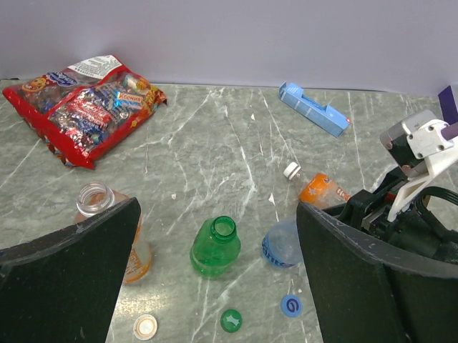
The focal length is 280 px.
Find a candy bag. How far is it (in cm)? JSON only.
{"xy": [83, 107], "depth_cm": 47.4}
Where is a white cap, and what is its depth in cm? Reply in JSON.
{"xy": [145, 326], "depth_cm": 37.9}
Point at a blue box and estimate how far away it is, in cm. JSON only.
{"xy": [326, 117], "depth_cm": 60.8}
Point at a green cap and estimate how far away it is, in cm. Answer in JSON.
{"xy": [231, 318], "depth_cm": 39.3}
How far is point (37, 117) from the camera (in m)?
0.452
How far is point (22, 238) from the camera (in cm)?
40.9
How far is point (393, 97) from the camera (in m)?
0.739
